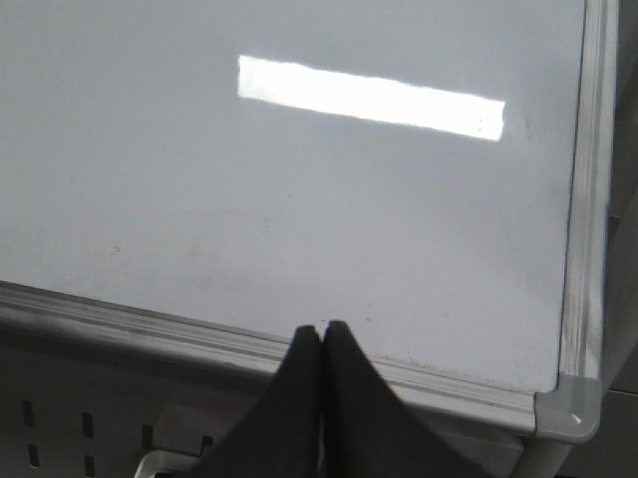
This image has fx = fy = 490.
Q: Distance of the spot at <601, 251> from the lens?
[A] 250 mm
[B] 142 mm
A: [A]
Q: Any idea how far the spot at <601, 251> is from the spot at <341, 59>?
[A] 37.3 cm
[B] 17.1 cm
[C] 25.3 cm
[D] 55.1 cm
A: [B]
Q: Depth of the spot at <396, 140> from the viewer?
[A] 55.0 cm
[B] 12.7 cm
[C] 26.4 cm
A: [C]
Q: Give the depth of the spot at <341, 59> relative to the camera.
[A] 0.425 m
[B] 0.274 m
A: [B]
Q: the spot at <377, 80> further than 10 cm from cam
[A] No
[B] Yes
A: [B]
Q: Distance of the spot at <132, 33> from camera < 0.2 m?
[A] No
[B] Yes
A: [A]
